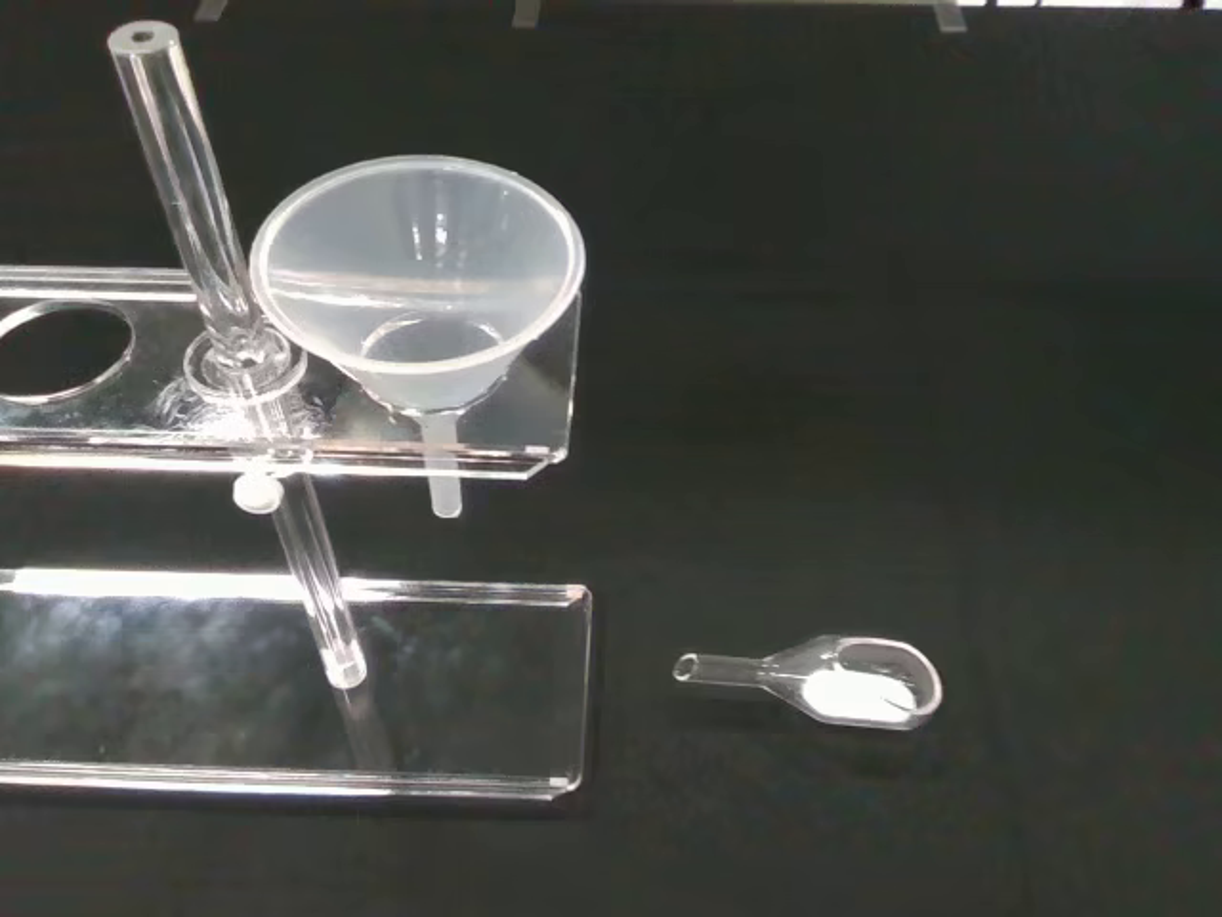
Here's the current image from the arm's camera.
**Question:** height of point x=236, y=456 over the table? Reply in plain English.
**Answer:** Its height is 17.7 centimetres.

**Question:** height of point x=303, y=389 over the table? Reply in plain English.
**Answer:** Its height is 18.1 centimetres.

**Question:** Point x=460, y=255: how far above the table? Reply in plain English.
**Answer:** It's 20.3 centimetres up.

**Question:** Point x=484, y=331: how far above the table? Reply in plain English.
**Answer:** It's 19.3 centimetres up.

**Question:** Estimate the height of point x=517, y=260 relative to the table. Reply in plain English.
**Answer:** Its height is 20.9 centimetres.

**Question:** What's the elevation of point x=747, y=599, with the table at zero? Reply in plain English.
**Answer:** Its height is 0.0 centimetres.

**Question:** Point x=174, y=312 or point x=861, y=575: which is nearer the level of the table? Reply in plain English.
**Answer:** It's point x=861, y=575.

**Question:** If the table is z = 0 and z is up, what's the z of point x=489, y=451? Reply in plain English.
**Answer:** It's 18.2 centimetres up.

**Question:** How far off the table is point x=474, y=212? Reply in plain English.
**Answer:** Its height is 21.5 centimetres.

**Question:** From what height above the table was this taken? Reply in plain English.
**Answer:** It's 42.3 centimetres up.

